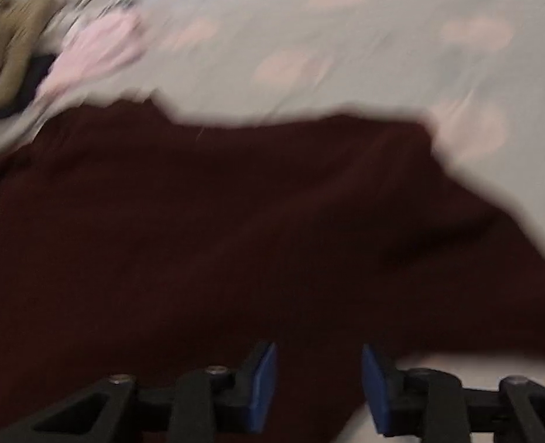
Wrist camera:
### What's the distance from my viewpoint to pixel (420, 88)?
Approximately 0.329 m.

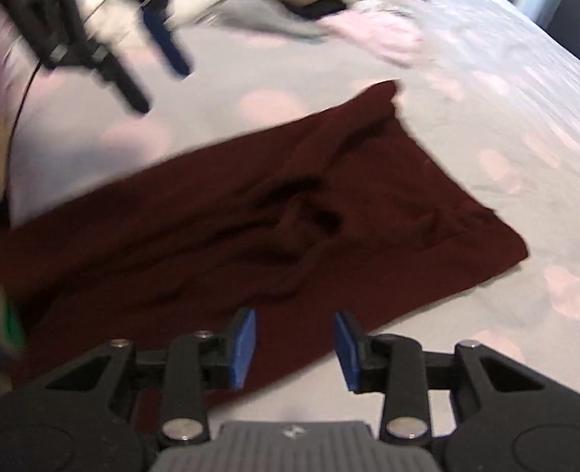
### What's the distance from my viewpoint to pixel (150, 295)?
Approximately 0.239 m.

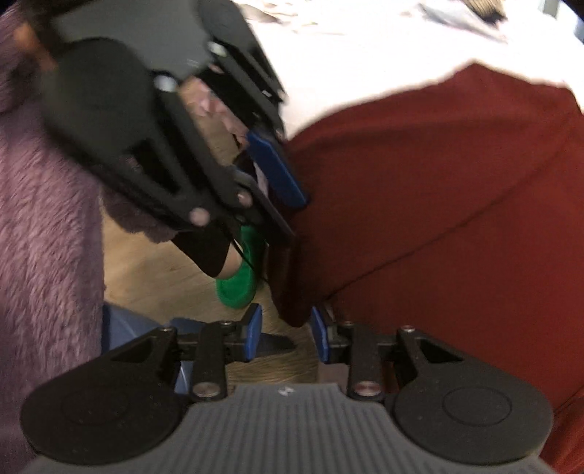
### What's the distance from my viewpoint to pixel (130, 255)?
Approximately 0.815 m.

